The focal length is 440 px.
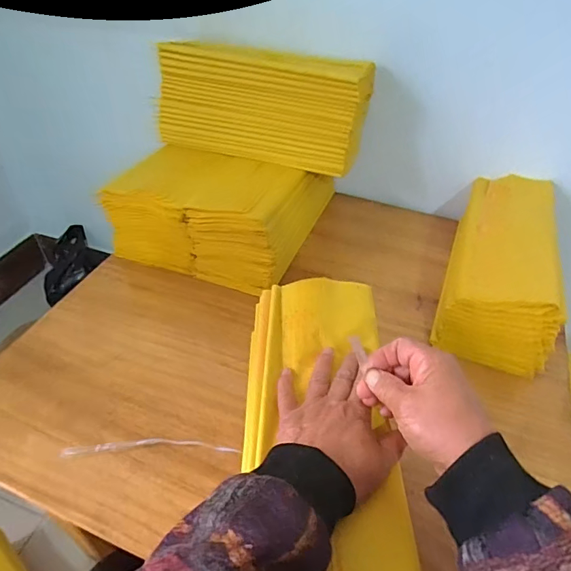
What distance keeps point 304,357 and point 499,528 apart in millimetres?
219

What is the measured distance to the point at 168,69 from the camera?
691mm

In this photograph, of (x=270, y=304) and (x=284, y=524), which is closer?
(x=284, y=524)

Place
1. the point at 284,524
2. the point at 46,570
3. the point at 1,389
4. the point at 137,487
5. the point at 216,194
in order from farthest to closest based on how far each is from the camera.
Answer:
the point at 46,570, the point at 216,194, the point at 1,389, the point at 137,487, the point at 284,524

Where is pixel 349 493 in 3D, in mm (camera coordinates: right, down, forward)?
(45, 148, 314)

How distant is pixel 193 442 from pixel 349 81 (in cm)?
50.6

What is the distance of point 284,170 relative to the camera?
680 millimetres

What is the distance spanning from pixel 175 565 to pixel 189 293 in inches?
17.30

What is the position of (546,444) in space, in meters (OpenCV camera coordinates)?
(0.280, 0.171, 0.475)

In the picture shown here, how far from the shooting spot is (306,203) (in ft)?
2.31

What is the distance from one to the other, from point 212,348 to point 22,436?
0.23 m

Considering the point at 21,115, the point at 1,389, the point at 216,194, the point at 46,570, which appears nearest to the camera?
the point at 1,389

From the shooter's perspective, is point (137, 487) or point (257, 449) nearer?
point (257, 449)

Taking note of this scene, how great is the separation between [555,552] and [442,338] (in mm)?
344

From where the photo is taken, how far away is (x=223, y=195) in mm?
635

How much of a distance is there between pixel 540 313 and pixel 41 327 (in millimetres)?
622

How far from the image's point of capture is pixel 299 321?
0.45 metres

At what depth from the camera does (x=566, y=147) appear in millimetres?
1229

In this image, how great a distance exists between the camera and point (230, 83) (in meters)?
0.68

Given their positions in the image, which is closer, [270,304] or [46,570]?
[270,304]

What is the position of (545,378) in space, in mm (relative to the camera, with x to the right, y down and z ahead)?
(321, 115, 546)

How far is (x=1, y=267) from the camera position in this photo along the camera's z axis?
120.4 centimetres

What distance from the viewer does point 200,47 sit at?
672 mm
